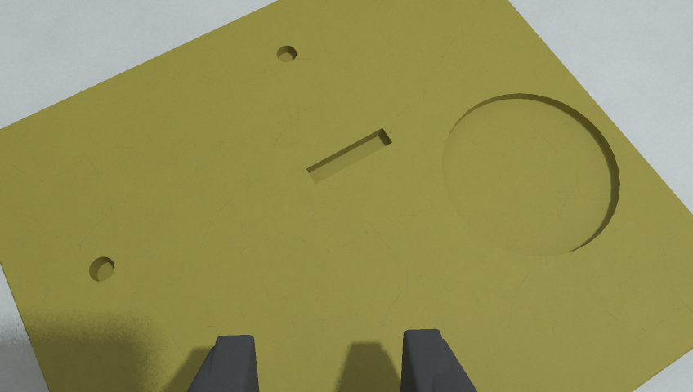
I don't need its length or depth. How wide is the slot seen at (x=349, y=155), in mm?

5 mm.

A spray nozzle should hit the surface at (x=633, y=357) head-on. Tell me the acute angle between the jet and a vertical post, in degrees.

0°.

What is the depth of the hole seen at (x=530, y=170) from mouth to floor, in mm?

3 mm.

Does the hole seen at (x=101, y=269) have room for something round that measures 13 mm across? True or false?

False.

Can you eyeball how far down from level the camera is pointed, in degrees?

69°.

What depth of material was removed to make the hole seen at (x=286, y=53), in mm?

4 mm.

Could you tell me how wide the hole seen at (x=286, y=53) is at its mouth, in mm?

6 mm.

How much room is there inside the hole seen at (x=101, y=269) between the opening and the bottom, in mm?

5 mm.

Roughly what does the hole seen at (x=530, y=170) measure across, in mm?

49 mm.

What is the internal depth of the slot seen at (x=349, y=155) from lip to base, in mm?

4 mm.

